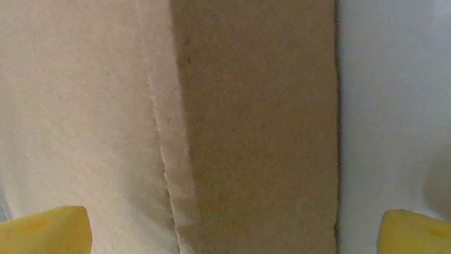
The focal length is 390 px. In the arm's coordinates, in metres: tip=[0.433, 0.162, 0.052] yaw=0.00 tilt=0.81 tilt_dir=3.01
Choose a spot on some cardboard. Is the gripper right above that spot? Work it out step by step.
Cardboard: at (137, 4)
Spot straight below the gripper: (235, 225)
Error right in the picture ≈ -0.010 m
Error up in the picture ≈ 0.053 m
Picture right, in the arm's axes = (cos(yaw), sin(yaw)) = (cos(0.00), sin(0.00)) = (1.000, 0.000)
Picture up, in the arm's axes = (-sin(yaw), cos(yaw)) = (0.000, 1.000)
Move = error right × picture right + error up × picture up = -0.010 × (1.000, 0.000) + 0.053 × (0.000, 1.000) = (-0.010, 0.053) m
Target = tip + move = (0.433, 0.162) + (-0.010, 0.053) = (0.423, 0.215) m
Length of the move = √((-0.010)² + 0.053²) = 0.054 m
Lined up (within 0.02 m)? 0.054 ≥ 0.02, so no
